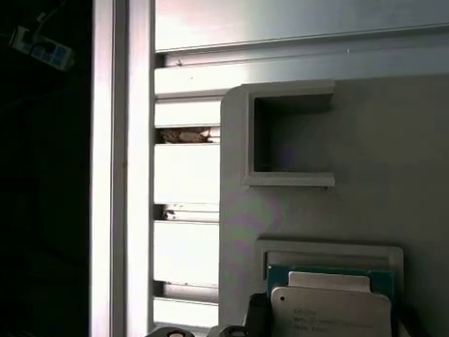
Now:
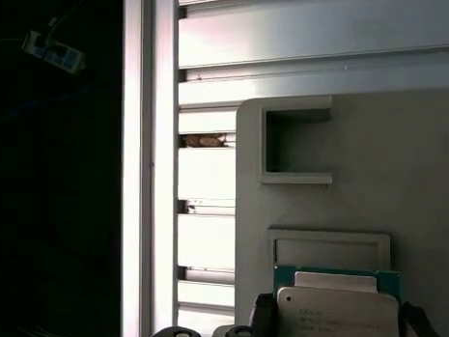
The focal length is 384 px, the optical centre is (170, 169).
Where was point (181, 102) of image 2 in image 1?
[157, 91]
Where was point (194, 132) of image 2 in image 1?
[173, 126]
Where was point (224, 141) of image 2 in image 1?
[208, 136]
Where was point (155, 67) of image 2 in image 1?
[129, 51]
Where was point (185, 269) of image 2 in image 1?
[163, 284]
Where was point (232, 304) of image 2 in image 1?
[214, 324]
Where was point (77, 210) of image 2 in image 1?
[66, 211]
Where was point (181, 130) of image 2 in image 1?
[157, 124]
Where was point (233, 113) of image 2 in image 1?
[217, 103]
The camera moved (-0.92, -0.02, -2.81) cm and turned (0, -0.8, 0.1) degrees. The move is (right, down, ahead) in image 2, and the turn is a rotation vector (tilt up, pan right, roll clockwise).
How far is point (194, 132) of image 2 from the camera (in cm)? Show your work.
Match in image 1: (173, 126)
Lens distortion: small
With the camera's turn undone = (173, 126) rotated by (0, 0.8, -0.1) degrees = (178, 126)
Parallax in x = 178 - 194 = -16 px
Pixels from centre = 178 - 170 = 8 px
Depth = (focal length * move right - pixels from centre * move ahead) / parallax = (384 * (-0.92) - 8 * (-2.81)) / (-16) = (-353.28 - (-22.48)) / (-16) = -330.8 / (-16) = 20.7 cm
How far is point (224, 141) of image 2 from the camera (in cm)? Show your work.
Match in image 1: (208, 136)
Lens distortion: small
With the camera's turn undone = (208, 136) rotated by (0, 0.8, -0.1) degrees = (213, 136)
Parallax in x = 213 - 224 = -11 px
Pixels from centre = 213 - 170 = 43 px
Depth = (focal length * move right - pixels from centre * move ahead) / parallax = (384 * (-0.92) - 43 * (-2.81)) / (-11) = (-353.28 - (-120.83)) / (-11) = -232.45 / (-11) = 21.1 cm
